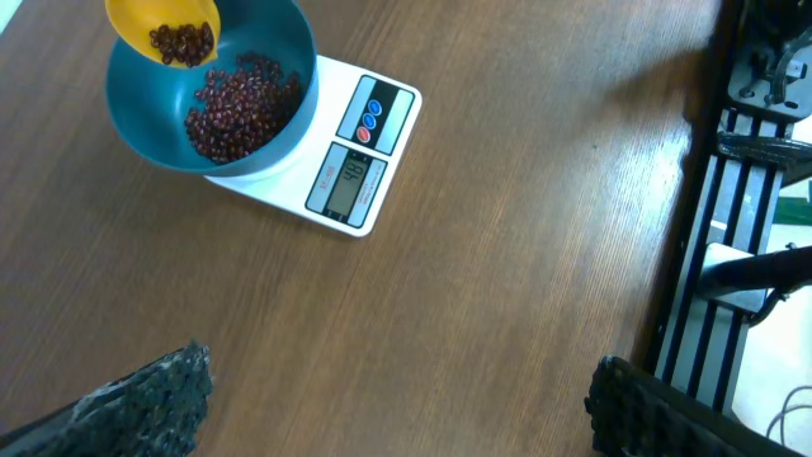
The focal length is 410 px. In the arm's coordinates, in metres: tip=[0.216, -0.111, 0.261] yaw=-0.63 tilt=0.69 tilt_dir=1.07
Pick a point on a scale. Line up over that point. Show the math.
Scale: pixel (362, 166)
Where the gripper would land: (436, 338)
Error right in the picture ≈ -0.066 m
Error up in the picture ≈ 0.152 m
Picture right, in the arm's axes = (cos(yaw), sin(yaw)) = (cos(-0.63), sin(-0.63)) = (0.808, -0.589)
Picture up, in the arm's axes = (-sin(yaw), cos(yaw)) = (0.589, 0.808)
Move = error right × picture right + error up × picture up = -0.066 × (0.808, -0.589) + 0.152 × (0.589, 0.808) = (0.036, 0.162) m
New position = tip + move = (0.216, -0.111) + (0.036, 0.162) = (0.252, 0.051) m
Distance to move = √(0.036² + 0.162²) = 0.166 m
Lined up before the move (within 0.02 m)? 0.166 ≥ 0.02, so no
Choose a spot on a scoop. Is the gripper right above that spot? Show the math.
Scoop: pixel (141, 19)
Where the gripper would land: (436, 338)
Error right in the picture ≈ -0.193 m
Error up in the picture ≈ 0.210 m
Picture right, in the arm's axes = (cos(yaw), sin(yaw)) = (cos(-0.63), sin(-0.63)) = (0.808, -0.589)
Picture up, in the arm's axes = (-sin(yaw), cos(yaw)) = (0.589, 0.808)
Move = error right × picture right + error up × picture up = -0.193 × (0.808, -0.589) + 0.210 × (0.589, 0.808) = (-0.032, 0.283) m
New position = tip + move = (0.216, -0.111) + (-0.032, 0.283) = (0.184, 0.172) m
Distance to move = √((-0.032)² + 0.283²) = 0.285 m
Lined up (within 0.02 m)? 0.285 ≥ 0.02, so no
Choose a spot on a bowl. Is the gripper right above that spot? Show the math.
Bowl: pixel (141, 127)
Where the gripper would land: (436, 338)
Error right in the picture ≈ -0.233 m
Error up in the picture ≈ 0.164 m
Picture right, in the arm's axes = (cos(yaw), sin(yaw)) = (cos(-0.63), sin(-0.63)) = (0.808, -0.589)
Picture up, in the arm's axes = (-sin(yaw), cos(yaw)) = (0.589, 0.808)
Move = error right × picture right + error up × picture up = -0.233 × (0.808, -0.589) + 0.164 × (0.589, 0.808) = (-0.092, 0.270) m
New position = tip + move = (0.216, -0.111) + (-0.092, 0.270) = (0.124, 0.159) m
Distance to move = √((-0.092)² + 0.270²) = 0.285 m
Lined up (within 0.02 m)? 0.285 ≥ 0.02, so no
